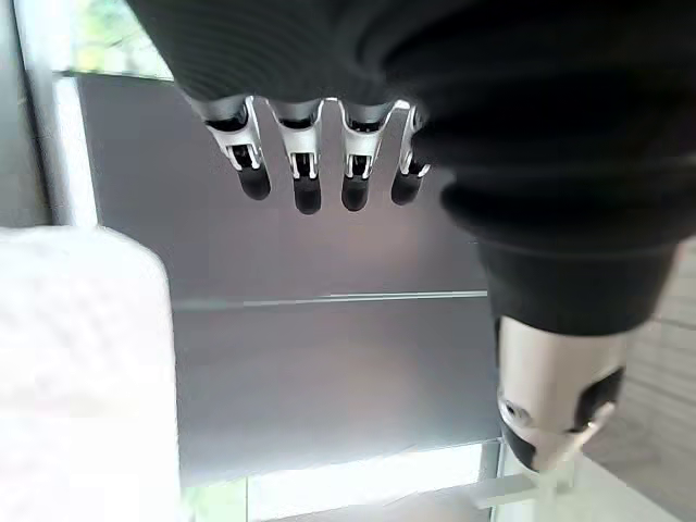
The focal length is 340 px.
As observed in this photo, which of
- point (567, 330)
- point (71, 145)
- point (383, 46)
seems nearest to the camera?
point (383, 46)

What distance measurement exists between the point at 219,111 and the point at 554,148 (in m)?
0.10

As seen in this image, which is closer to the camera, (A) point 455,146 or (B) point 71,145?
(A) point 455,146

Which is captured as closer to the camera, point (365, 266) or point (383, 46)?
point (383, 46)

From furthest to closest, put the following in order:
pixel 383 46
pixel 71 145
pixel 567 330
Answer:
pixel 71 145 > pixel 567 330 > pixel 383 46

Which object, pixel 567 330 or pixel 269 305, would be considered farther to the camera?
pixel 269 305

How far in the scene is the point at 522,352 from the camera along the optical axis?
0.296ft

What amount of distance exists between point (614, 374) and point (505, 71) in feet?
0.26

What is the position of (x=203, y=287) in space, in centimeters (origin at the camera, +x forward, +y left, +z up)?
(99.0, 44.0, -2.1)

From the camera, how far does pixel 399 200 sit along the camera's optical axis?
181mm

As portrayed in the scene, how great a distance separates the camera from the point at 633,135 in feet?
0.16

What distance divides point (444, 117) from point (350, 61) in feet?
0.07

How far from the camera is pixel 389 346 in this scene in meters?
1.17

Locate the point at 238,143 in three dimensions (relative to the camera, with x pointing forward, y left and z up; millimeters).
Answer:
(140, 48, 57)

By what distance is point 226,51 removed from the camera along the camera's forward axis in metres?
0.07

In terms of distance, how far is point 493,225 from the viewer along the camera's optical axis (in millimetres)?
69

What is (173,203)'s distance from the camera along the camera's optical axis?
3.086 feet

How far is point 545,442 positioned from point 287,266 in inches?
38.24

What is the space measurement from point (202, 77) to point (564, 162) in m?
0.07

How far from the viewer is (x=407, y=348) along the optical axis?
118.8 cm

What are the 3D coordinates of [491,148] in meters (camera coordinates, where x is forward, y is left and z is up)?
(0.059, -0.023, 0.023)

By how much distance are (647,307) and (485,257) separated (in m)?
0.03

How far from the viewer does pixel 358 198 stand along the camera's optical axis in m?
0.18
